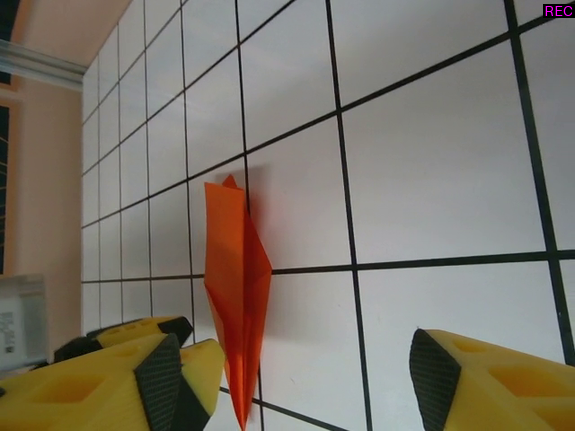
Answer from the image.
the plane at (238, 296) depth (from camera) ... 27.6 centimeters.
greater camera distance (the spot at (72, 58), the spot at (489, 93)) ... The spot at (72, 58).
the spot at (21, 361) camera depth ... 17.2 centimeters.
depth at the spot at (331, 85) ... 23.3 centimeters.
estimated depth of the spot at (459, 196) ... 17.3 centimeters.
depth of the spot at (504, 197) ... 15.9 centimeters.
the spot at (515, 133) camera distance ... 15.6 centimeters.
